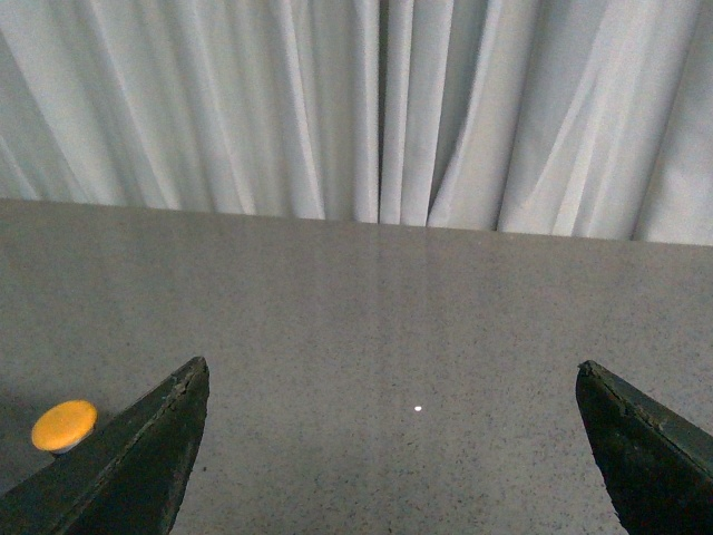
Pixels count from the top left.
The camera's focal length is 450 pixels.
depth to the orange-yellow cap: 28.9 cm
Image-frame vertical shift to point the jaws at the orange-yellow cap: down
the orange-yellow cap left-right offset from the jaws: left: 19.8 cm
